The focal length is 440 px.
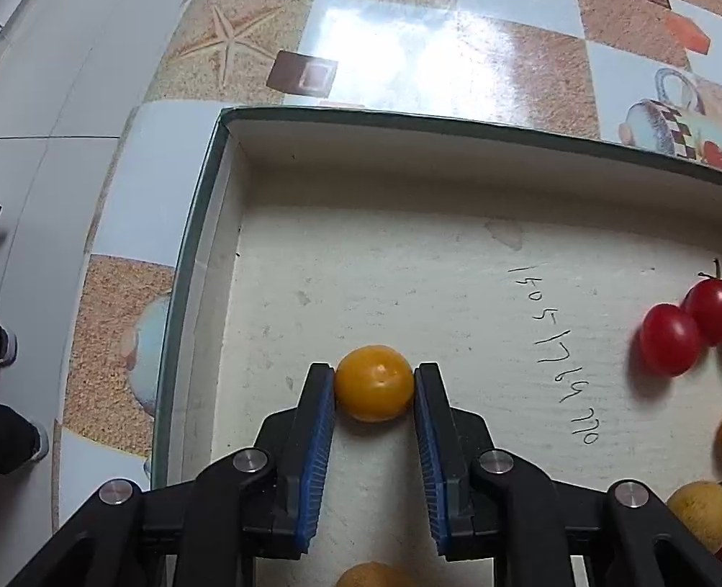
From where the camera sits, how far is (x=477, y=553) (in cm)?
6.8

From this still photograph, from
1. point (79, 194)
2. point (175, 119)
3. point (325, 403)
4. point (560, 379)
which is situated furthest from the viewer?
point (79, 194)

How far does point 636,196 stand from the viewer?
0.13 metres

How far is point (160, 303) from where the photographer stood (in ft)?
0.45

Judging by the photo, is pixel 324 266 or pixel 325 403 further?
pixel 324 266

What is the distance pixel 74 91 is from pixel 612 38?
111.6cm

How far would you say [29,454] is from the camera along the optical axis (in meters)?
0.63

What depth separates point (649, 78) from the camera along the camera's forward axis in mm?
154

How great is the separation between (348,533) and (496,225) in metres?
0.11

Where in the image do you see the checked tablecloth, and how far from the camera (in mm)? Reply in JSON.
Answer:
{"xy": [443, 9], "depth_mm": 162}

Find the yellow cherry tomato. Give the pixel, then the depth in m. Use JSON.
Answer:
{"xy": [374, 383], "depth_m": 0.111}

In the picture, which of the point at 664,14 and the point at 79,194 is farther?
the point at 79,194

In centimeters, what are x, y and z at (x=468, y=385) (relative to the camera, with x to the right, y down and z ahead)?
(3.2, 2.8, 12.9)

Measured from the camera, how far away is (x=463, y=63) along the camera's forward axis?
0.16 metres

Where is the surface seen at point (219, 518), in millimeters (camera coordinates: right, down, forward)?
(-24, 38, 65)

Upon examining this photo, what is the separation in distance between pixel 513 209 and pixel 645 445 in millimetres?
93

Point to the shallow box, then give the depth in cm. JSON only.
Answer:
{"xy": [515, 232], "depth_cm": 13.7}

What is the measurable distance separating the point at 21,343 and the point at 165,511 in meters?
0.94

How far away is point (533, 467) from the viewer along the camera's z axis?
76 mm

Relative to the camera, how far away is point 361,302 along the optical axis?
0.443 feet
